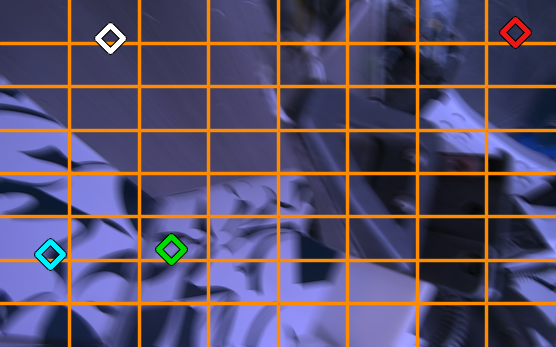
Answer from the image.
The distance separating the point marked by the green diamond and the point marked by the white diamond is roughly 543 millimeters.
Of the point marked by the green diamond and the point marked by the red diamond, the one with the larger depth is the point marked by the green diamond.
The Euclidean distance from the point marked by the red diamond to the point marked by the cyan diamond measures 1036 millimeters.
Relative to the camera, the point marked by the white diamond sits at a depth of 458 millimeters.
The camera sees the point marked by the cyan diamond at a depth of 572 millimeters.
